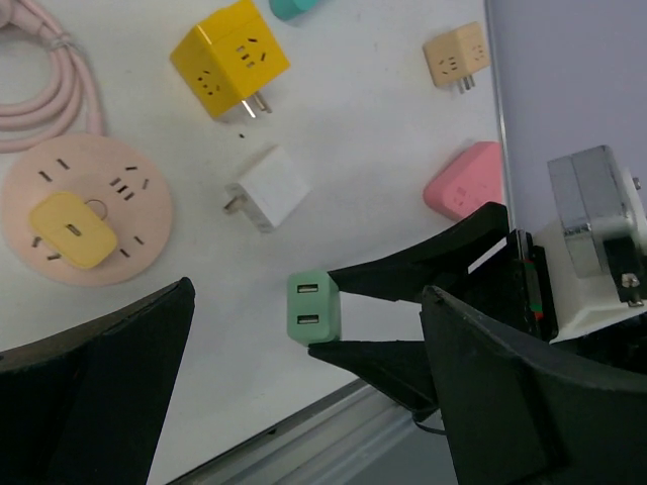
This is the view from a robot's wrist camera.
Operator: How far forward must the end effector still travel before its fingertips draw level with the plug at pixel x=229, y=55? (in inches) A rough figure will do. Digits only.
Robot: 8
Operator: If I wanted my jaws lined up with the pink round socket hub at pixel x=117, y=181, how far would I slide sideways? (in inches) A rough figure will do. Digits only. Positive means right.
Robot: -5
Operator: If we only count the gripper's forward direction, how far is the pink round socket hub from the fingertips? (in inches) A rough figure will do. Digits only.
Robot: 5
